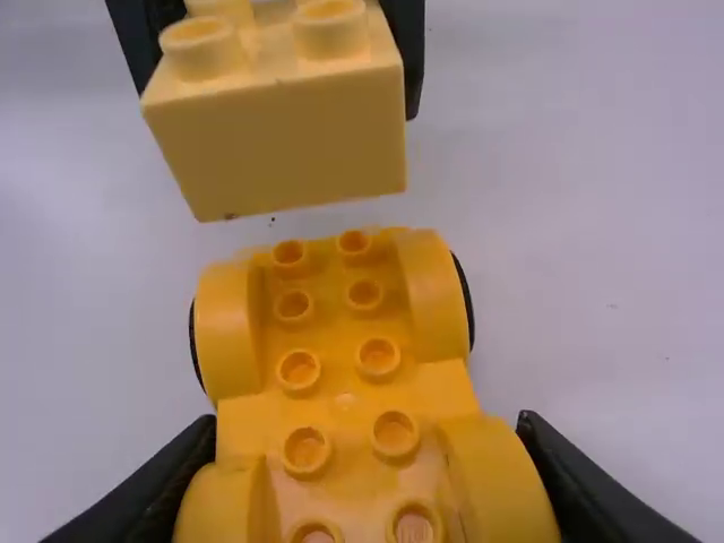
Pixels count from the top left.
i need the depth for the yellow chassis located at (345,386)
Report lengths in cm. Roughly 8.7 cm.
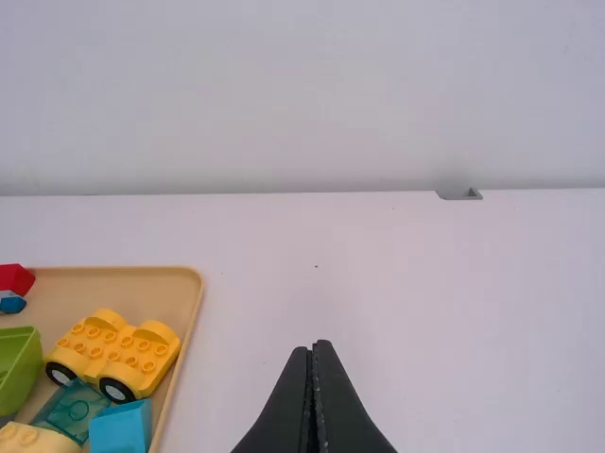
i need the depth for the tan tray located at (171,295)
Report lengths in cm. Roughly 37.3 cm.
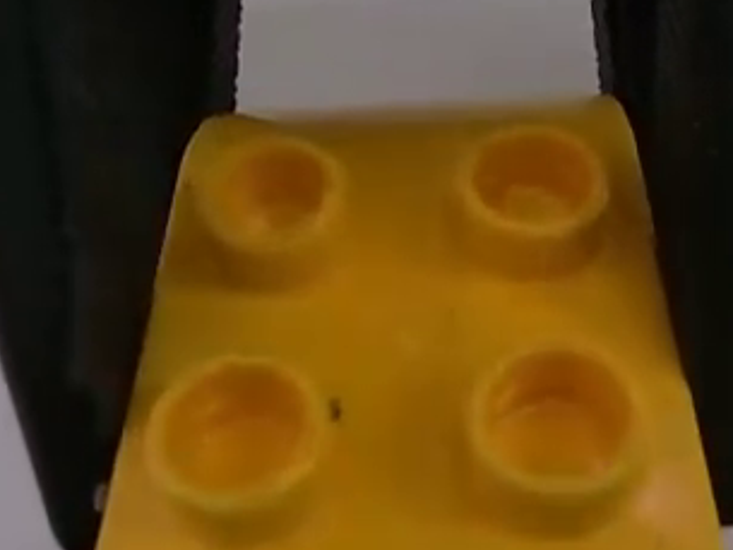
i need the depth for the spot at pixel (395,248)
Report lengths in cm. Roughly 6.1 cm.
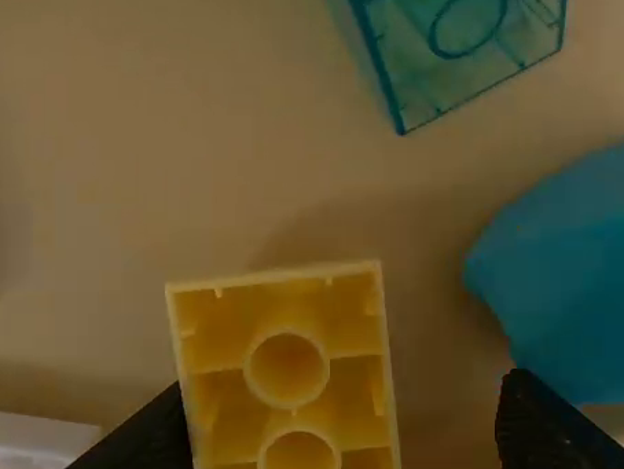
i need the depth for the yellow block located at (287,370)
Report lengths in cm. Roughly 8.3 cm.
